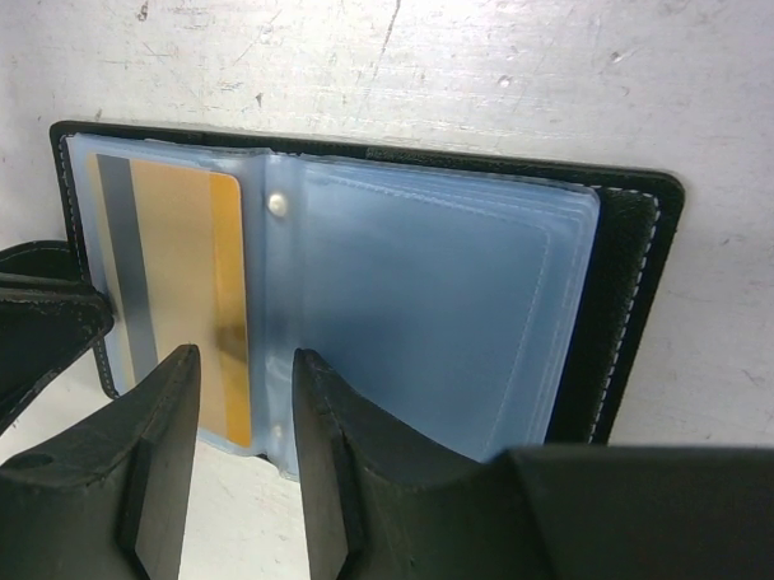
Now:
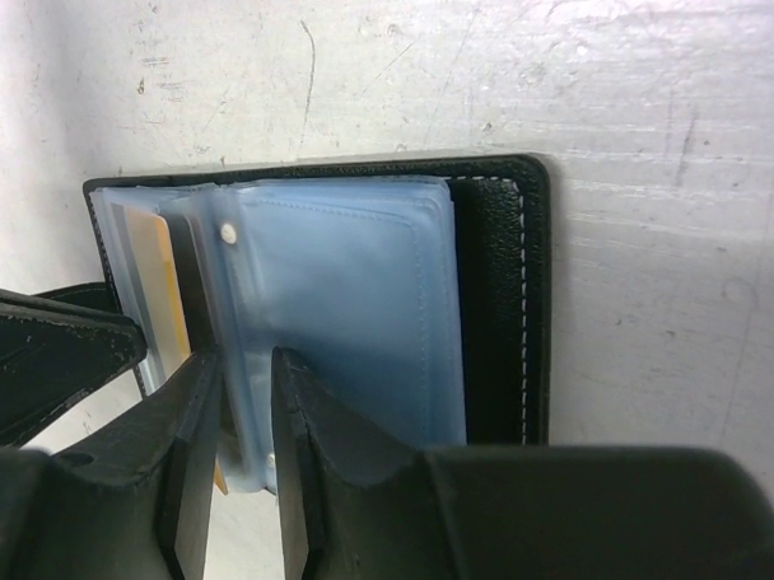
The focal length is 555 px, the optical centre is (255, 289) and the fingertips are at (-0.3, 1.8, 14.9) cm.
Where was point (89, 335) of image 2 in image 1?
[54, 310]
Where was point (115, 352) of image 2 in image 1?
[82, 326]
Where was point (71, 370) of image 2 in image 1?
[36, 352]
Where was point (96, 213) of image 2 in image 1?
[70, 160]
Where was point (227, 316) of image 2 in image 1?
[259, 295]
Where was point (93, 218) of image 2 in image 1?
[62, 166]
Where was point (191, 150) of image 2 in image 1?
[213, 87]
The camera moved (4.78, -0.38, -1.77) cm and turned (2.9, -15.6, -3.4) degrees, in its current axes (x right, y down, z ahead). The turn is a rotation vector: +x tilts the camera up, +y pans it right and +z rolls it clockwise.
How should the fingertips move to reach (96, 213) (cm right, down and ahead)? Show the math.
Match in image 1: (70, 160)
Lens distortion: small
Corrected for the turn = (70, 160) rotated by (-2.9, 15.6, 3.4) degrees = (235, 189)
Shift in x = 235 − 96 = 139 px
Pixels from centre = 235 − 255 = -20 px
Depth = (focal length × move right − pixels from centre × move ahead) ÷ shift = (555 × 4.78 − (-20) × (-1.77)) ÷ 139 = (2652.9 − 35.4) ÷ 139 = 2617.5 ÷ 139 = 18.8 cm
Right of the camera = (x − centre x) × depth ÷ focal length = (96 − 255) × 18.8 ÷ 555 = -5.4 cm
Down from the camera = (y − centre y) × depth ÷ focal length = (213 − 289) × 18.8 ÷ 555 = -2.6 cm
Offset = (right, down, depth) − fingertips = (-5.4, -2.6, 18.8) − (-0.3, 1.8, 14.9) = (-5.1, -4.4, 3.9) cm
Between the fingers? no
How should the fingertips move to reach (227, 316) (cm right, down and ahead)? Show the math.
Match in image 1: (259, 295)
Lens distortion: small
Corrected for the turn = (259, 295) rotated by (-2.9, 15.6, 3.4) degrees = (413, 329)
Shift in x = 413 − 227 = 186 px
Pixels from centre = 413 − 255 = 158 px
Depth = (focal length × move right − pixels from centre × move ahead) ÷ shift = (555 × 4.78 − 158 × (-1.77)) ÷ 186 = (2652.9 − (-279.66)) ÷ 186 = 2932.56 ÷ 186 = 15.8 cm
Right of the camera = (x − centre x) × depth ÷ focal length = (227 − 255) × 15.8 ÷ 555 = -0.8 cm
Down from the camera = (y − centre y) × depth ÷ focal length = (316 − 289) × 15.8 ÷ 555 = 0.8 cm
Offset = (right, down, depth) − fingertips = (-0.8, 0.8, 15.8) − (-0.3, 1.8, 14.9) = (-0.5, -1.0, 0.9) cm
Between the fingers? maybe
